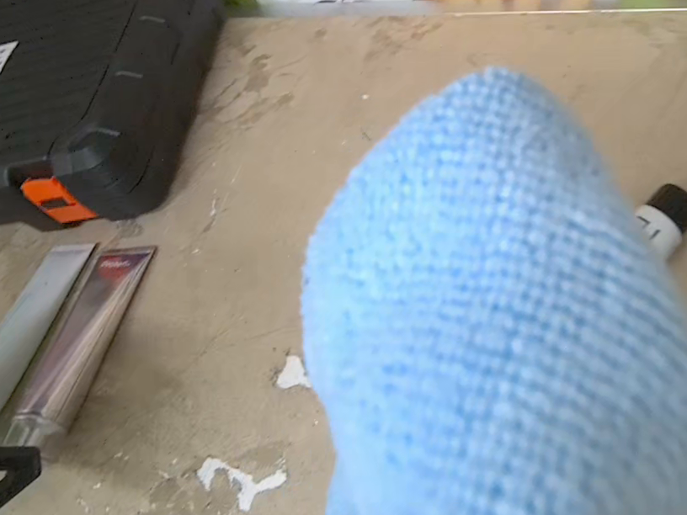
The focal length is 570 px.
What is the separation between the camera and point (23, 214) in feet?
1.70

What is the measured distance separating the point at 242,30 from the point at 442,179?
1.941 ft

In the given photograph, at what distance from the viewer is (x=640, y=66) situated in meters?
0.39

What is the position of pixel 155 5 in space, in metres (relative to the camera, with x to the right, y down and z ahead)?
(-0.166, -0.216, 0.538)

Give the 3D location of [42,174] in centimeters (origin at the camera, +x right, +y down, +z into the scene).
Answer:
(-23.0, -6.3, 48.4)

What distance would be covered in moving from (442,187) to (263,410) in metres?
0.34

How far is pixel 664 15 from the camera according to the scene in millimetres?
401

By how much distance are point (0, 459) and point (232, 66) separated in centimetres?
38.4

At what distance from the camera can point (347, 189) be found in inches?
3.01

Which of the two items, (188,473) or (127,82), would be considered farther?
(127,82)

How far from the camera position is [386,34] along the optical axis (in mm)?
515

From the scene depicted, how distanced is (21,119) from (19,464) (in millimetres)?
303

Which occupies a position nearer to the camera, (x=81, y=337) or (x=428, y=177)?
(x=428, y=177)

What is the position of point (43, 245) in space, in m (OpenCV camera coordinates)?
(-0.262, -0.013, 0.557)

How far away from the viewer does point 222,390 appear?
0.40m

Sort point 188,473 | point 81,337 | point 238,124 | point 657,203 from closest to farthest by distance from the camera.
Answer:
point 657,203 < point 188,473 < point 81,337 < point 238,124

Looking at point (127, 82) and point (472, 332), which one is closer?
point (472, 332)

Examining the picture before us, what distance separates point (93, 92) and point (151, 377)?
8.85 inches

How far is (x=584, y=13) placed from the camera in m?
0.43

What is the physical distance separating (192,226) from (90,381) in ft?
0.42

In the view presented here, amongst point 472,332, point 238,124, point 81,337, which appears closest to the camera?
point 472,332

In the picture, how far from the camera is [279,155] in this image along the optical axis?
492mm

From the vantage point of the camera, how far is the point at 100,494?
405mm
